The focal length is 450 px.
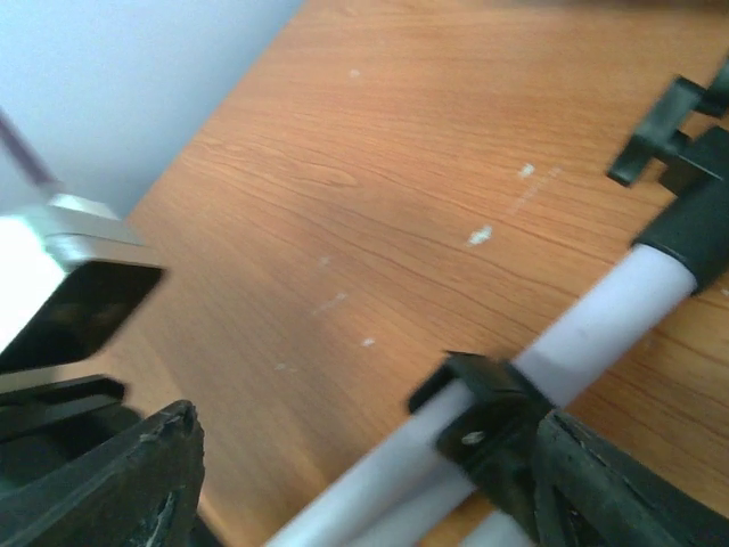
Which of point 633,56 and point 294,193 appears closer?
point 633,56

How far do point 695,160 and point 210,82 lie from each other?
58.2 cm

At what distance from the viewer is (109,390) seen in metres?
0.182

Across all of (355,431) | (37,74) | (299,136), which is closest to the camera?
(355,431)

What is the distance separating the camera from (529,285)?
17.7 cm

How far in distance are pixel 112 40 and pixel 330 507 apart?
0.580 meters

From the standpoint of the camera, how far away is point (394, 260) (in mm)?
227

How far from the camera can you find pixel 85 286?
4.90 inches

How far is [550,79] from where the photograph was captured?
0.228m

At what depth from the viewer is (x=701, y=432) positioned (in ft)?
0.406

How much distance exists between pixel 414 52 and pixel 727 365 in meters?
0.276

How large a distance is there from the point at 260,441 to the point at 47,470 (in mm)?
110

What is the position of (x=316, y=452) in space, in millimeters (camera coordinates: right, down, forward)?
(-21, 79, 194)

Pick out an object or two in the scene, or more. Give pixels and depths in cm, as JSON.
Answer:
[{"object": "black collar", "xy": [484, 417], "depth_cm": 11.6}]

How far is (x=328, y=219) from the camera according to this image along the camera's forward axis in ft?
0.909

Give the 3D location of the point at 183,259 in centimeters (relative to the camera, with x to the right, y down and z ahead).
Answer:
(-14.8, -1.0, 36.6)

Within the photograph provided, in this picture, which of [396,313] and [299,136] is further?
[299,136]

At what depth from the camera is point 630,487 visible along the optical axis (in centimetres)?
6.2
